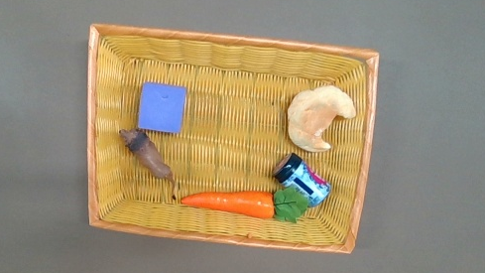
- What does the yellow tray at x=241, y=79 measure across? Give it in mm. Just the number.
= 393
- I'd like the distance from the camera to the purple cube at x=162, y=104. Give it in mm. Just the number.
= 531
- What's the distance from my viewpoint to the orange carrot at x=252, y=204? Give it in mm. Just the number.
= 581
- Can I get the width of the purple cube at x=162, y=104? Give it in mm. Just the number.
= 59
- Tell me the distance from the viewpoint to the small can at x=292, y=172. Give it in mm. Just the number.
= 557
